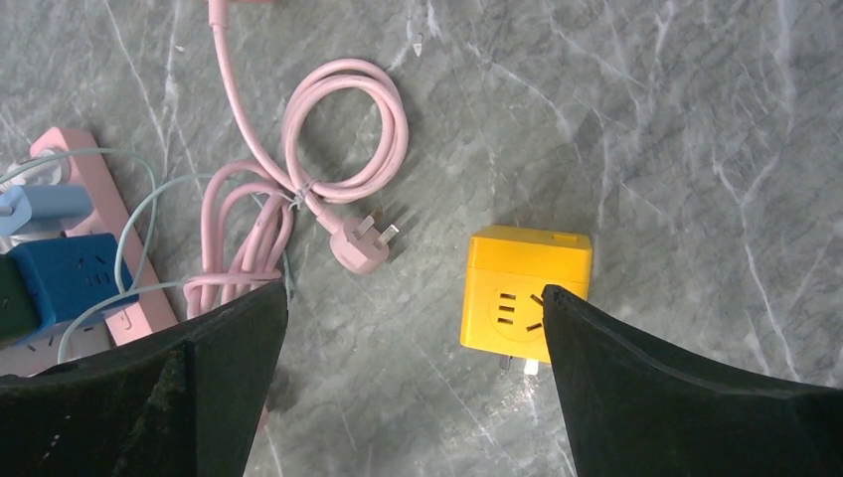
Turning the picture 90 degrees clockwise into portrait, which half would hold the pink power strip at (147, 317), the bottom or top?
top
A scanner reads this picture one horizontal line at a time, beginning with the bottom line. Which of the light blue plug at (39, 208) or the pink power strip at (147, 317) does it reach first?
the pink power strip
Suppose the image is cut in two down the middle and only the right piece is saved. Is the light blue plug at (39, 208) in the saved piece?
no
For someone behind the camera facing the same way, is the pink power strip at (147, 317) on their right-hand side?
no
